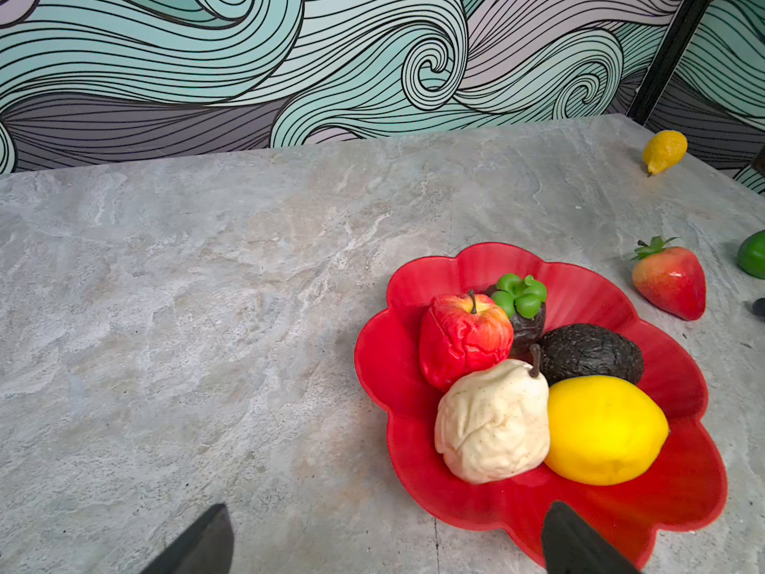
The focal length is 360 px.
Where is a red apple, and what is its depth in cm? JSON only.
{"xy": [464, 329], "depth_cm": 25.6}
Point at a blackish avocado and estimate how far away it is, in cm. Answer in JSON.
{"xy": [582, 348], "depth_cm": 27.2}
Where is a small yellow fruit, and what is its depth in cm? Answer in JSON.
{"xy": [664, 152], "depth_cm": 55.8}
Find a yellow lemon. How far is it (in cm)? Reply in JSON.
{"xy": [607, 422], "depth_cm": 22.7}
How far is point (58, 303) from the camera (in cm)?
34.0
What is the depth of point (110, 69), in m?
0.46
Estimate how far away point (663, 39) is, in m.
0.69
